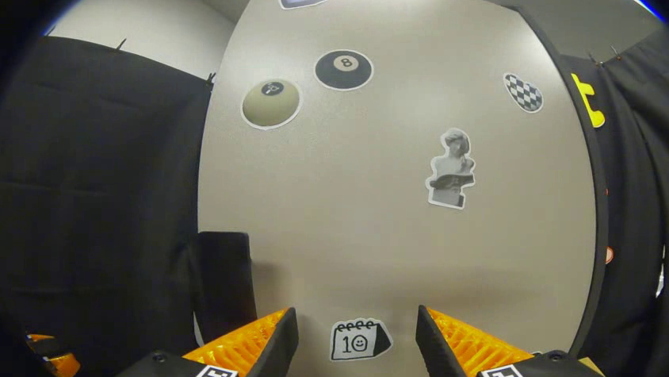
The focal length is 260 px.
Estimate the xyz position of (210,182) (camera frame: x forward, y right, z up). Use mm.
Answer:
(164, -88, 6)

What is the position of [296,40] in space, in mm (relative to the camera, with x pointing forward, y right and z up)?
(191, -38, 152)

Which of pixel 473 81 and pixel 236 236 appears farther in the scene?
pixel 473 81

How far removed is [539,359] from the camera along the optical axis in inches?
1.95

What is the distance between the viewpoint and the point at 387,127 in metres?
0.17

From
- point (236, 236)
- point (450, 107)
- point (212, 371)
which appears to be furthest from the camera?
point (450, 107)

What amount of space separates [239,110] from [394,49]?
0.14 meters

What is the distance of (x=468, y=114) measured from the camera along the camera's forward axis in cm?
17.4

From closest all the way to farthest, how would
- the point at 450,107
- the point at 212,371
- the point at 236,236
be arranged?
1. the point at 212,371
2. the point at 236,236
3. the point at 450,107

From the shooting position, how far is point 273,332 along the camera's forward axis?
0.11m

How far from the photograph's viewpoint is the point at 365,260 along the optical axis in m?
0.15

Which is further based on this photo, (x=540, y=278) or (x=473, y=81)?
(x=473, y=81)

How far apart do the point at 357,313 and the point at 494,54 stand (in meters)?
0.30

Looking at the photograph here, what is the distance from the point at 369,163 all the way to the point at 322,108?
58 mm

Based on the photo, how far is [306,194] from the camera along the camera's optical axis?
162 mm

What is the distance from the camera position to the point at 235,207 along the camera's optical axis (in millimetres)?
160

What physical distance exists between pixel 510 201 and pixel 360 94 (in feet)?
0.48

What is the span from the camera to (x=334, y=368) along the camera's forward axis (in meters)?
0.14

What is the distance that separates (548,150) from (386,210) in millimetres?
173

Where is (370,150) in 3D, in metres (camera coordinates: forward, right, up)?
(0.168, 0.024, 0.029)

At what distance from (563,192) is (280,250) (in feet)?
0.81

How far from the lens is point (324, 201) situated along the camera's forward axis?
16.1cm

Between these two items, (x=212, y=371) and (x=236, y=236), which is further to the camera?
(x=236, y=236)
